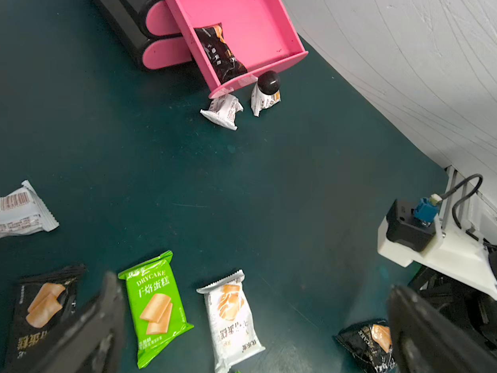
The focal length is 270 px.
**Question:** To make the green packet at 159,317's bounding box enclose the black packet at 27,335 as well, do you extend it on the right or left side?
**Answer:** left

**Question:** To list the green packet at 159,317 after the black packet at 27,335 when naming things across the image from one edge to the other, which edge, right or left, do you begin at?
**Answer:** left

